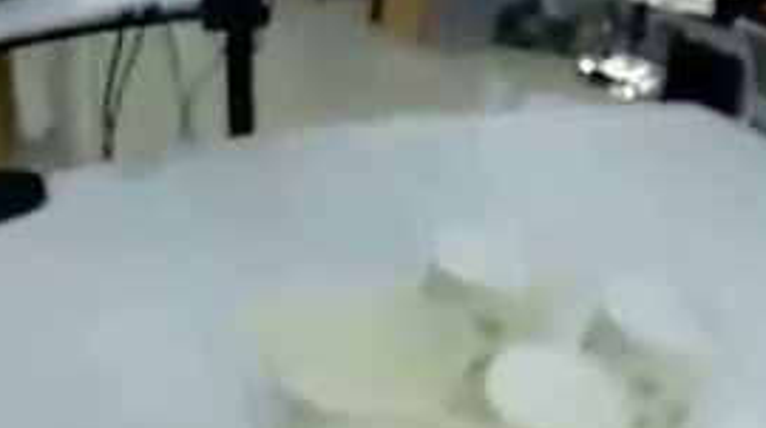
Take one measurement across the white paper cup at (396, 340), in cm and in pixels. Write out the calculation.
True span ≈ 7.6 cm
Edges: (270, 371), (469, 323)
Span in the image = √((469 - 270)² + (371 - 323)²) = 205 px
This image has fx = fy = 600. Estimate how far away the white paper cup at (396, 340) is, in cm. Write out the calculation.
Depth = focal length · true span / span in the image = 600 · 7.6 / 205 = 22.2 cm
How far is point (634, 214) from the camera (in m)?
0.534
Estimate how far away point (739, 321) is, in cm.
39.9
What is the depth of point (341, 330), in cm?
21.8
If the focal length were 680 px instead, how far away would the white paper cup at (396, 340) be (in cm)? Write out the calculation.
Depth = focal length · true span / span in the image = 680 · 7.6 / 205 = 25.2 cm
